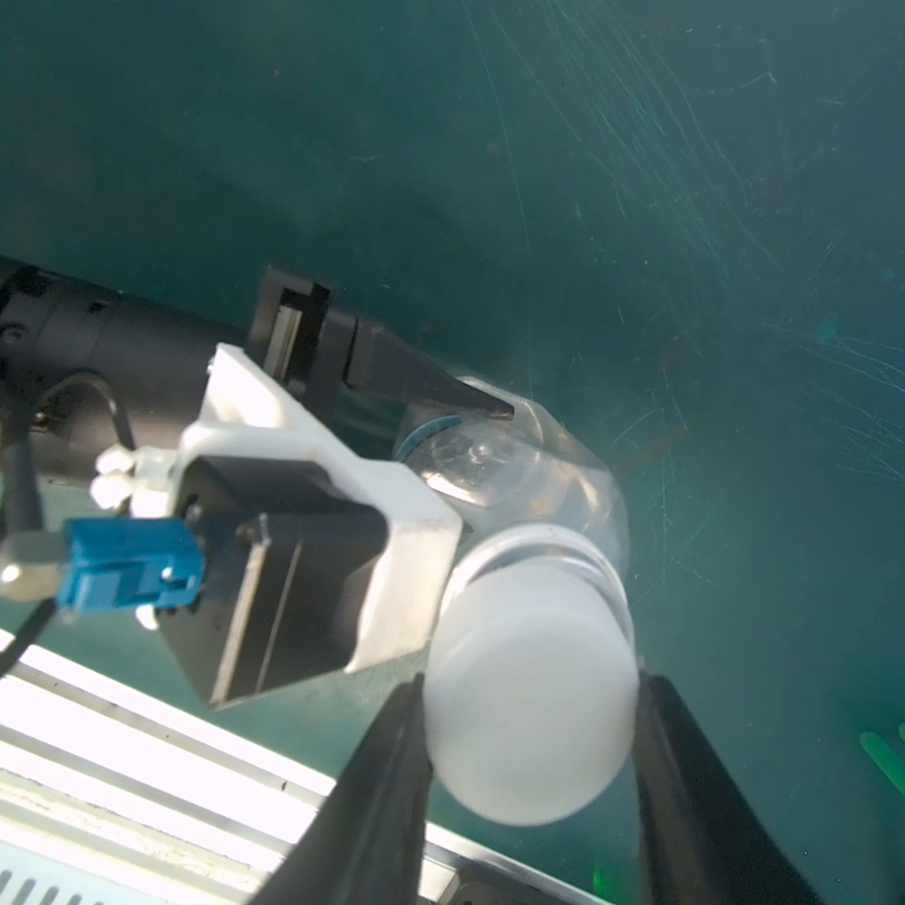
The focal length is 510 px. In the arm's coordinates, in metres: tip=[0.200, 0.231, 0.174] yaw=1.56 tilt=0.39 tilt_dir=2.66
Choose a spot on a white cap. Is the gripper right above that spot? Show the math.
White cap: pixel (534, 735)
Going straight down, the gripper lands at: (515, 714)
Gap right in the picture ~ 0.001 m
Gap up in the picture ~ 0.002 m
Picture right, in the arm's axes = (cos(yaw), sin(yaw)) = (cos(1.56), sin(1.56)) = (0.011, 1.000)
Picture up, in the arm's axes = (-sin(yaw), cos(yaw)) = (-1.000, 0.011)
Move = gap right * picture right + gap up * picture up = 0.001 * (0.011, 1.000) + 0.002 * (-1.000, 0.011) = (-0.002, 0.001) m
New position = tip + move = (0.200, 0.231) + (-0.002, 0.001) = (0.198, 0.232) m
Length of the move = sqrt((-0.002)**2 + 0.001**2) = 0.002 m
Lined up (within 0.02 m)? 0.002 < 0.02, so yes
